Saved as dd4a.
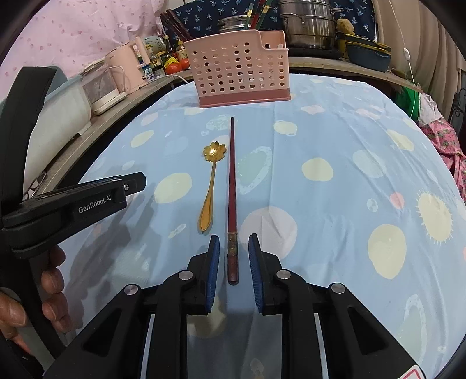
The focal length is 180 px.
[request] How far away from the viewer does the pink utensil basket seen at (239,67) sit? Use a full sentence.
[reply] The image puts the pink utensil basket seen at (239,67) at a depth of 26.7 cm.
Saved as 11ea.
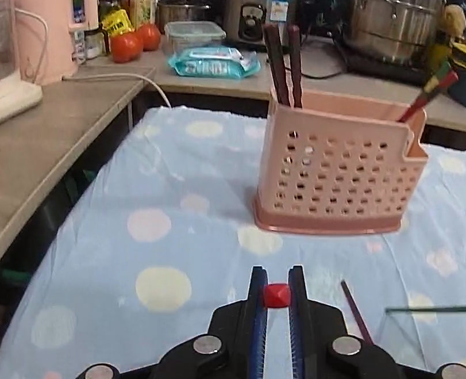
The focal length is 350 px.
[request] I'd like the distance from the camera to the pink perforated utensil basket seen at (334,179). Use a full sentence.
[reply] Along the camera's viewing axis, the pink perforated utensil basket seen at (334,179) is 35.7 cm out.
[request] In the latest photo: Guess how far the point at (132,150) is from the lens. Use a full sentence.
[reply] Looking through the camera, the point at (132,150) is about 50.8 cm away.
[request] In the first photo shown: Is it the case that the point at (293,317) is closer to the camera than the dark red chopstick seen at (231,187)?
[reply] yes
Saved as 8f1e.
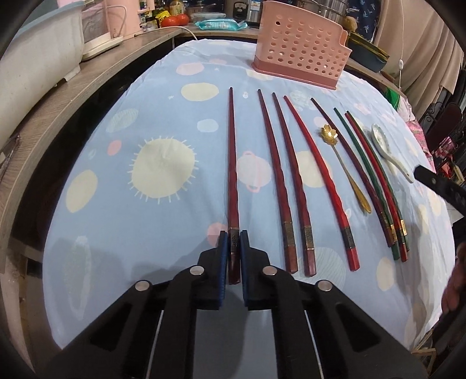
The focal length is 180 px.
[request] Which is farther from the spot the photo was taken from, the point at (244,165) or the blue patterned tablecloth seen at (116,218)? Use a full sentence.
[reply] From the camera's viewpoint, the farther of the point at (244,165) and the blue patterned tablecloth seen at (116,218) is the point at (244,165).
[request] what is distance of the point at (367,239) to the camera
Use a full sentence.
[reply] The image puts the point at (367,239) at a depth of 13.3 cm.
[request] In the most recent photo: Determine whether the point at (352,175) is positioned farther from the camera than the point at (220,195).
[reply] yes
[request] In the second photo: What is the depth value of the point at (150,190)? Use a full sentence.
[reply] The estimated depth of the point at (150,190) from the camera is 43.2 cm.
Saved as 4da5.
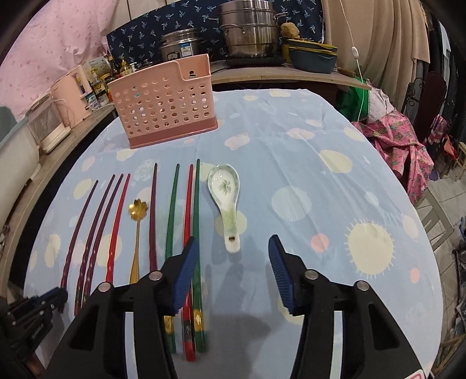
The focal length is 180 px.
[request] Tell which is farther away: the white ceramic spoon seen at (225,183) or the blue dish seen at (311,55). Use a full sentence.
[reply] Comparing the blue dish seen at (311,55) and the white ceramic spoon seen at (225,183), the more distant object is the blue dish.
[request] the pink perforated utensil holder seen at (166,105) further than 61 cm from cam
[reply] no
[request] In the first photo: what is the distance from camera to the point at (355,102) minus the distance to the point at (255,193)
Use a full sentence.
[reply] How much farther the point at (355,102) is than the point at (255,193) from the camera: 10.6 cm.
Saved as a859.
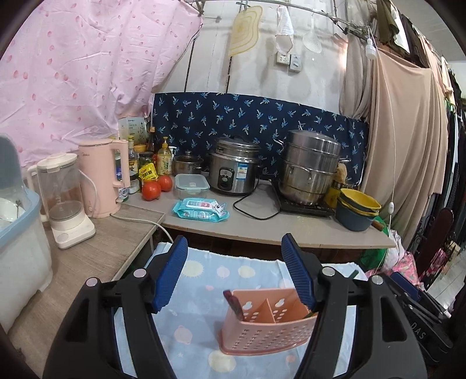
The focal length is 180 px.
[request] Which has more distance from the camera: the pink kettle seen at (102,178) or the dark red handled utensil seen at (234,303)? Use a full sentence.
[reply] Between the dark red handled utensil seen at (234,303) and the pink kettle seen at (102,178), the greater distance from the camera belongs to the pink kettle.
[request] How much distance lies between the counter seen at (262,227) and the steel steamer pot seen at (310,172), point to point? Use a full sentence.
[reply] A straight line from the counter seen at (262,227) to the steel steamer pot seen at (310,172) would be 31.5 cm long.
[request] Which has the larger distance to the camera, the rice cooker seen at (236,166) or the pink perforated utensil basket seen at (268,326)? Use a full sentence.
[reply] Of the rice cooker seen at (236,166) and the pink perforated utensil basket seen at (268,326), the one sitting further away is the rice cooker.
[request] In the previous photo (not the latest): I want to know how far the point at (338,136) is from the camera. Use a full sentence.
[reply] The distance from the camera to the point at (338,136) comes out to 28.0 cm.
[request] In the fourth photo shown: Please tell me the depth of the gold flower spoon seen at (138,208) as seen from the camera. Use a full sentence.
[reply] The depth of the gold flower spoon seen at (138,208) is 20.5 cm.
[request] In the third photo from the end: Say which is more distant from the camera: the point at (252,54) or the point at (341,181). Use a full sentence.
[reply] Of the point at (252,54) and the point at (341,181), the one with the larger depth is the point at (252,54).
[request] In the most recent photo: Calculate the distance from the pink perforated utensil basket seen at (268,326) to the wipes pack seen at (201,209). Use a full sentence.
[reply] The distance from the pink perforated utensil basket seen at (268,326) to the wipes pack seen at (201,209) is 49.1 cm.
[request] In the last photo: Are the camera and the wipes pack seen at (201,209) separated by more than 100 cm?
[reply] no
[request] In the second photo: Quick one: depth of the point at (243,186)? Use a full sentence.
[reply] The point at (243,186) lies at roughly 45.6 cm from the camera.
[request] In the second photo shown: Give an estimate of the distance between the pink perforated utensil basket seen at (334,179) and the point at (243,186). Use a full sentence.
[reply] As the crow flies, the pink perforated utensil basket seen at (334,179) to the point at (243,186) is 13.5 cm.
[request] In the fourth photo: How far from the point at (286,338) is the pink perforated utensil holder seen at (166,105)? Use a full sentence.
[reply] A string stretched from the pink perforated utensil holder seen at (166,105) to the point at (286,338) would measure 35.7 cm.
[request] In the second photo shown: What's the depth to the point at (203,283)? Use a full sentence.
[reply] In camera coordinates, the point at (203,283) has a depth of 33.0 cm.
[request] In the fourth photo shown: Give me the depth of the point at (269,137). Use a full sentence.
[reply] Measured from the camera, the point at (269,137) is 28.4 cm away.
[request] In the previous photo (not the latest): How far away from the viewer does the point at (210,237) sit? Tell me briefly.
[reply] The scene depth at the point at (210,237) is 18.0 cm.
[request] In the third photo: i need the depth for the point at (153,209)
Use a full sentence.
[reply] From the lens, the point at (153,209) is about 13.2 cm away.
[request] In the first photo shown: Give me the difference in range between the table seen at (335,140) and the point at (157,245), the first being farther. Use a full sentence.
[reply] Seen from the camera, the table seen at (335,140) lies further off than the point at (157,245) by about 4.7 cm.
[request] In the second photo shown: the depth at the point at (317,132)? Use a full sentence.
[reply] Relative to the camera, the point at (317,132) sits at a depth of 32.5 cm.
